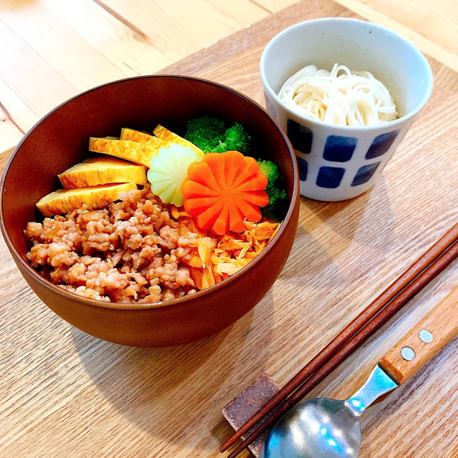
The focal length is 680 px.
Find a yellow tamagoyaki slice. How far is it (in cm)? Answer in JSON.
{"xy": [81, 198], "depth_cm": 28.0}
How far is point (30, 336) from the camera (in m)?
0.286
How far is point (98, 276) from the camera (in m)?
0.256
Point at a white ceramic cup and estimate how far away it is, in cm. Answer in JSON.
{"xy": [334, 143], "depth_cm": 29.1}
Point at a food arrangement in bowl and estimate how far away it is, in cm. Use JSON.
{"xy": [158, 213], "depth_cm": 28.0}
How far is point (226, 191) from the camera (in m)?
0.283
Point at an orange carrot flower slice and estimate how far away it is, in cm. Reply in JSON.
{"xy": [225, 191], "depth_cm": 28.3}
